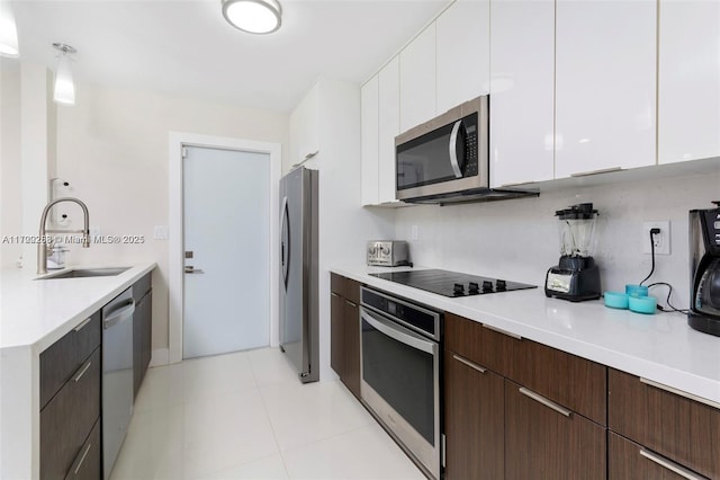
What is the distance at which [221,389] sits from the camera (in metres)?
2.43

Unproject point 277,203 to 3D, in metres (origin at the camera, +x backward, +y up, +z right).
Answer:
(-3.26, 0.37, -0.83)

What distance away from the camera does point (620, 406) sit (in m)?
0.78

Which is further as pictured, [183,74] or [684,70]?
[183,74]

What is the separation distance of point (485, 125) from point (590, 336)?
1004mm

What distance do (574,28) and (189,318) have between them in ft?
10.9

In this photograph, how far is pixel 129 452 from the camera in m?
1.73

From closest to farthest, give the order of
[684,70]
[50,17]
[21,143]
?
1. [684,70]
2. [50,17]
3. [21,143]

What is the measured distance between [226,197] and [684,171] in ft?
10.2

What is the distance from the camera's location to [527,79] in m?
1.32

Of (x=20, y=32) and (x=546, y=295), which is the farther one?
(x=20, y=32)

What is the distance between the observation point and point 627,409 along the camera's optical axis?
0.77 m

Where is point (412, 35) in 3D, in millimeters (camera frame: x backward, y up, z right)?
(-2018, 1272, 326)

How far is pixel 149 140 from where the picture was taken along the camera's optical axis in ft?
9.21

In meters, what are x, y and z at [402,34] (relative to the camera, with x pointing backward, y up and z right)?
(-2.01, 1.27, 0.26)

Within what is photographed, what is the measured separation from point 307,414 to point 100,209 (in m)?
2.34

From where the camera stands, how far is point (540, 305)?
1.24m

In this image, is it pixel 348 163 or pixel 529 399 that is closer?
pixel 529 399

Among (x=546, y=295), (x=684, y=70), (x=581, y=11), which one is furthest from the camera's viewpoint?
(x=546, y=295)

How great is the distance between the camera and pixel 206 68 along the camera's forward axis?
7.85 feet

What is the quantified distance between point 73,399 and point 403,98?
219 centimetres

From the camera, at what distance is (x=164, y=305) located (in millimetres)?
2871

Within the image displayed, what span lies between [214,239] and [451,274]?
2.22m
